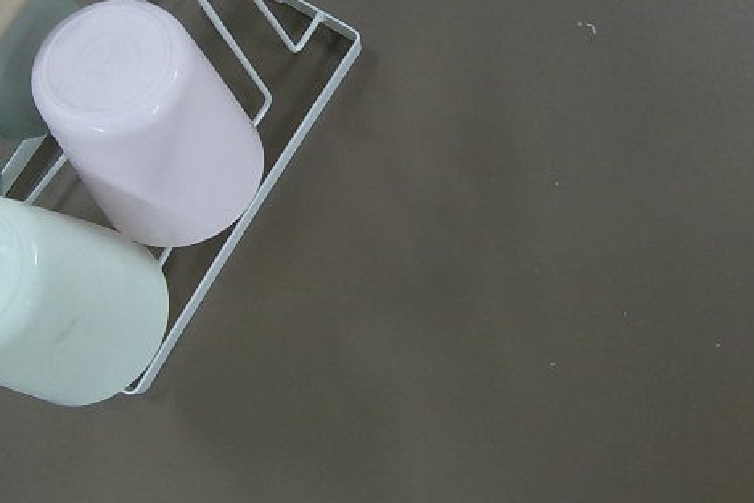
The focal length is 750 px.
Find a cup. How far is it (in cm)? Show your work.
Location: (28, 298)
Opposite edges: (0, 385), (57, 212)
Span in the image = sqrt((57 - 0)^2 + (385 - 212)^2) = 182 px
True span ≈ 6.4 cm
Depth = focal length * true span / span in the image = 750 * 6.4 / 182 = 26.4 cm
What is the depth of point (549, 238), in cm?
39.7
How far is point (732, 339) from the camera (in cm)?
38.1
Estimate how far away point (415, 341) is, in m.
0.390
